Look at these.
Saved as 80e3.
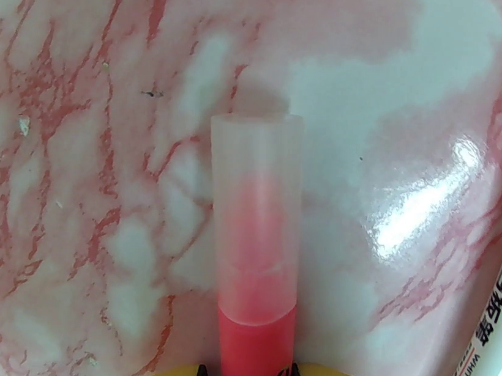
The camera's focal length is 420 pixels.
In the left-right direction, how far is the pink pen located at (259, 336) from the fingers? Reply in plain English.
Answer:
Roughly 0.7 centimetres to the right.
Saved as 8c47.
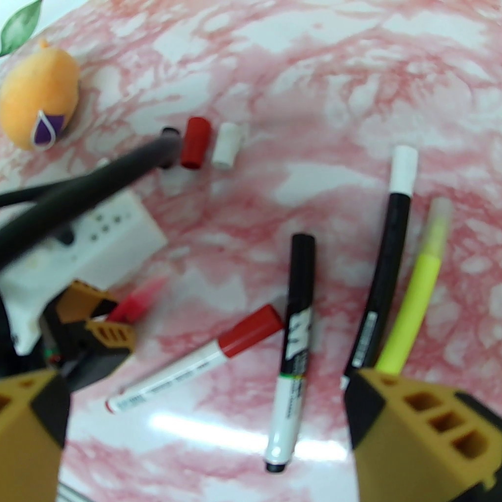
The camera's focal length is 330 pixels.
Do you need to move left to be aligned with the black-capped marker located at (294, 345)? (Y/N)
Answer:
N.
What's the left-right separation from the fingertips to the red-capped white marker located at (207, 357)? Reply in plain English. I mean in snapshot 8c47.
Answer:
Around 0.3 centimetres to the left.
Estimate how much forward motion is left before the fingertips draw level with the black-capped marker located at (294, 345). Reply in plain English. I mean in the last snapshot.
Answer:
Looks like 6.4 centimetres.
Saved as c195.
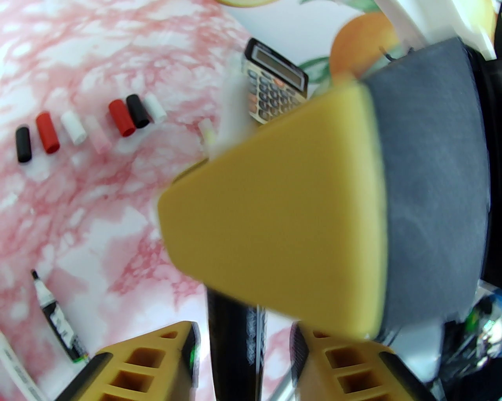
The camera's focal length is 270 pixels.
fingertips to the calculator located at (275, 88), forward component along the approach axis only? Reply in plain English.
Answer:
Still 37.5 centimetres.
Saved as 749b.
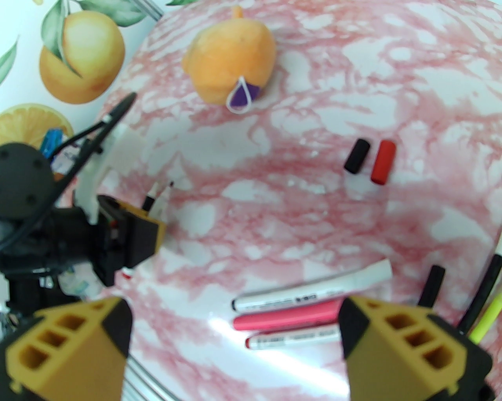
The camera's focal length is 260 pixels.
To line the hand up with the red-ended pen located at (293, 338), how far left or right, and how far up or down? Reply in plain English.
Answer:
Shift it 4.5 centimetres to the right and 10.8 centimetres down.
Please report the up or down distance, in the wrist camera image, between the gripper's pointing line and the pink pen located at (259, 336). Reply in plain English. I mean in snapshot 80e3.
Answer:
I'd say 2.2 centimetres up.
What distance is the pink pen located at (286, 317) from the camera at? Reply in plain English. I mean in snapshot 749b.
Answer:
About 19.6 centimetres from the camera.
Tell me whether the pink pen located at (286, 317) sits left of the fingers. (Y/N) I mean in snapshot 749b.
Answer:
N.
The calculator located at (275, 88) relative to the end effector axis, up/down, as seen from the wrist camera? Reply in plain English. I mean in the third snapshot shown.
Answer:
6.3 centimetres up.
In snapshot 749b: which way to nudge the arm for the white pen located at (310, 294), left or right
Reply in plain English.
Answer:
I'm going with right.
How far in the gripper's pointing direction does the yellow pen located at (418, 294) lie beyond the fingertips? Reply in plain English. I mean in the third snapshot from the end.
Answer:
5.7 centimetres.
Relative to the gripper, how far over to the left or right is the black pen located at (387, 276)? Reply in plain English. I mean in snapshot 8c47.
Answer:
9.3 centimetres to the right, approximately.
